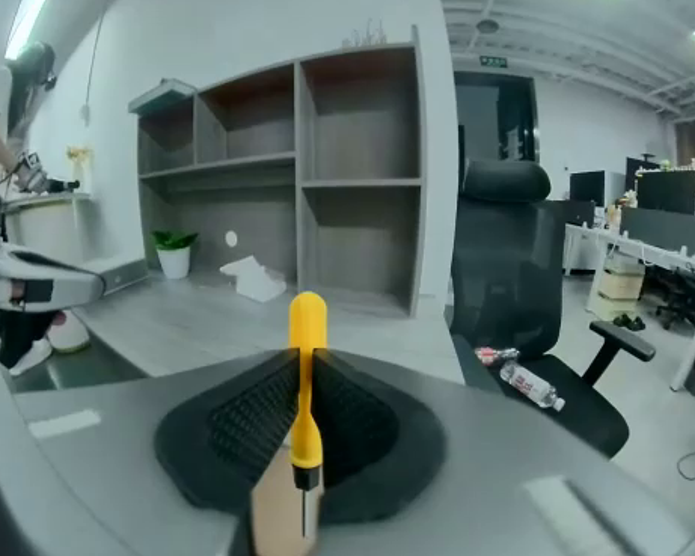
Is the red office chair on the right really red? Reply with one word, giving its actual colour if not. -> Black
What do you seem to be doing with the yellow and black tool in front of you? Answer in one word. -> Holding
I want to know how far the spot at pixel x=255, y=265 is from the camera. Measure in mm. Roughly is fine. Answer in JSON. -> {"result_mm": 516}
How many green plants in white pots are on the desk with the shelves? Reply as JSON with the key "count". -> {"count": 1}
